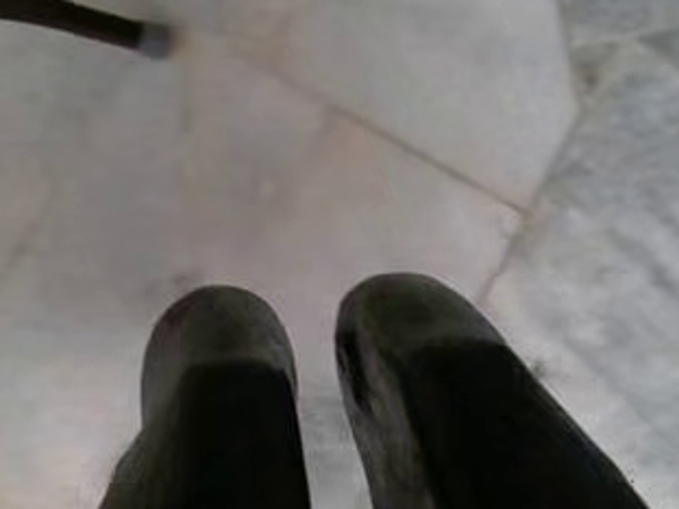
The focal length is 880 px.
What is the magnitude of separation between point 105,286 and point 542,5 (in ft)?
1.327

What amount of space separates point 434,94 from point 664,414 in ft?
0.984

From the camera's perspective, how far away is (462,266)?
2.258ft

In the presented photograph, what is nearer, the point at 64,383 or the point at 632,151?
the point at 64,383

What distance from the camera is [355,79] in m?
0.693

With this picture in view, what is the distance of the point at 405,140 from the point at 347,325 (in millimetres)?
611

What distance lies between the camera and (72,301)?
637mm

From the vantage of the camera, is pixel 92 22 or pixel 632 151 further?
pixel 632 151

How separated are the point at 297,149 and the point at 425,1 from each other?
0.511ft

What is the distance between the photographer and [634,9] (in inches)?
29.01

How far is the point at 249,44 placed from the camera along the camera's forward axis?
2.242 feet

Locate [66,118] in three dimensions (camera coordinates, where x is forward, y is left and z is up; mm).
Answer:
(654, 208, 104)

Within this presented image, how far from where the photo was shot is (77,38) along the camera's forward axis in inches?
26.07

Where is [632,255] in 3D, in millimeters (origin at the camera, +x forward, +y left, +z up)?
(711, -221, -2)

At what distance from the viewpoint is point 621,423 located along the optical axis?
695 mm

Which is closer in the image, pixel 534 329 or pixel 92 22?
pixel 92 22

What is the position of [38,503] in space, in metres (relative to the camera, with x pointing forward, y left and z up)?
(0.615, 0.221, -0.183)

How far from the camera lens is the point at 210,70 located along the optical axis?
0.676 metres

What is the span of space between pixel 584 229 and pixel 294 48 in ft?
0.858

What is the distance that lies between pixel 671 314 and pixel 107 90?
463 mm

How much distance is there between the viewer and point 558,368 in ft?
2.270
